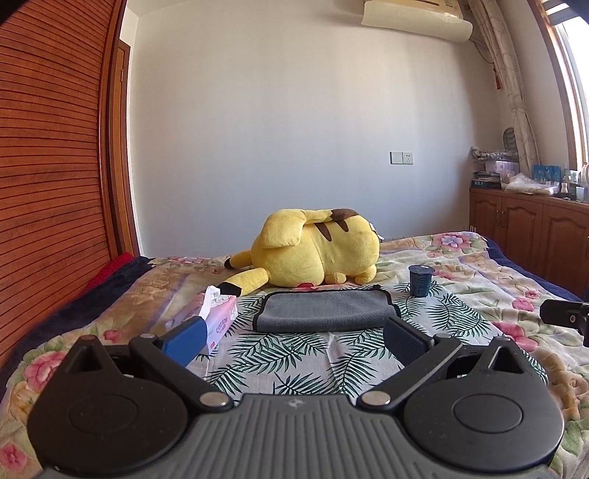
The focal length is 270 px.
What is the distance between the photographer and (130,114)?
158.0 cm

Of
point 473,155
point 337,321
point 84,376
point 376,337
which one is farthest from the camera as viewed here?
point 473,155

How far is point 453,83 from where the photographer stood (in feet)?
5.091

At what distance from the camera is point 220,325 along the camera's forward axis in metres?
0.501

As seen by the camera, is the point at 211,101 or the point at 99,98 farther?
the point at 211,101

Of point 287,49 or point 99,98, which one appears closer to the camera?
point 99,98

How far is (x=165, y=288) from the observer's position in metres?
0.751

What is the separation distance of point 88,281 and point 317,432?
0.918 m

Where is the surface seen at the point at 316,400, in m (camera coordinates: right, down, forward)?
(0.005, 0.035, 0.060)

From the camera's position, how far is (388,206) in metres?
1.820

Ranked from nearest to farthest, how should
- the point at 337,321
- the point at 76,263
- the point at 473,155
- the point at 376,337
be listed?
the point at 376,337
the point at 337,321
the point at 76,263
the point at 473,155

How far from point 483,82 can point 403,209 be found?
54.49 inches

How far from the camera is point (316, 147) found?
1.708 meters

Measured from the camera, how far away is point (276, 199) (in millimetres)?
1799

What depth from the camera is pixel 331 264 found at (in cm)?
80.5

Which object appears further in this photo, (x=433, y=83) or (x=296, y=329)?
(x=433, y=83)

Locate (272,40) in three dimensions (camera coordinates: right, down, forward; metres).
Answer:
(-0.167, -1.499, 1.479)

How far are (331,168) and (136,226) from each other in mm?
1460

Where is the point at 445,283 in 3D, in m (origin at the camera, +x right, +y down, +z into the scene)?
(0.447, 0.086, 0.738)

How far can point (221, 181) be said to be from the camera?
175.8cm

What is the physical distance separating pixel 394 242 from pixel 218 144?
1300 mm

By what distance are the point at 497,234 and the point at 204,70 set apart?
2.319 meters

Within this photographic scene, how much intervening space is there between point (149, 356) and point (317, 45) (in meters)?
2.069
